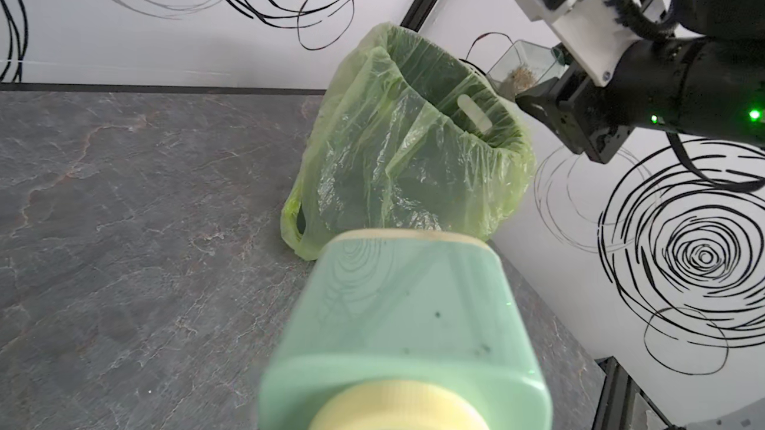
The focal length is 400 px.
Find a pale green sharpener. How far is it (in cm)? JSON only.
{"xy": [406, 309], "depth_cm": 8.6}
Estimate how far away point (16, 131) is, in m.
0.387
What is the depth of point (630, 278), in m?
0.713
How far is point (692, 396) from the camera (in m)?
0.694
